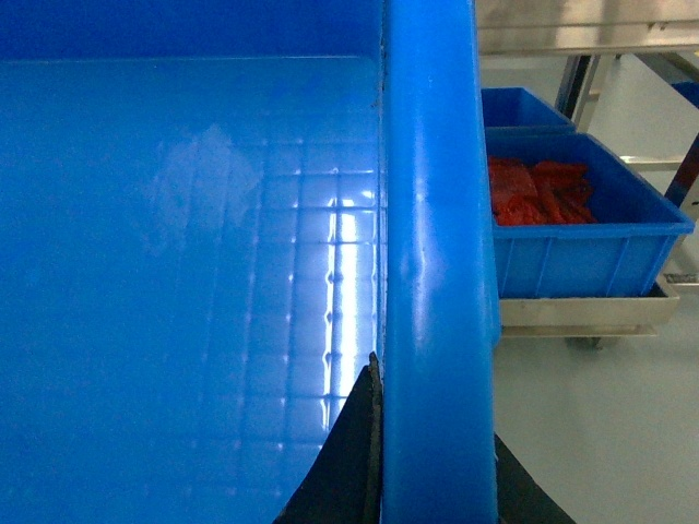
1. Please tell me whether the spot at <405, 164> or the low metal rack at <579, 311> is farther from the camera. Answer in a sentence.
The low metal rack at <579, 311> is farther.
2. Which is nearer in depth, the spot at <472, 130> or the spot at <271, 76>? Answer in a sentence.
That's the spot at <472, 130>.
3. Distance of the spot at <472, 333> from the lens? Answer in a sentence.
Its depth is about 6.9cm.
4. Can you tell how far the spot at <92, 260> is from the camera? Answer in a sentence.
It's 24.6cm away.
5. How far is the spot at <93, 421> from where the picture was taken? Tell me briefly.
About 21.7cm.
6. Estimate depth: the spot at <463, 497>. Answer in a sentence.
It's roughly 6.1cm from the lens.
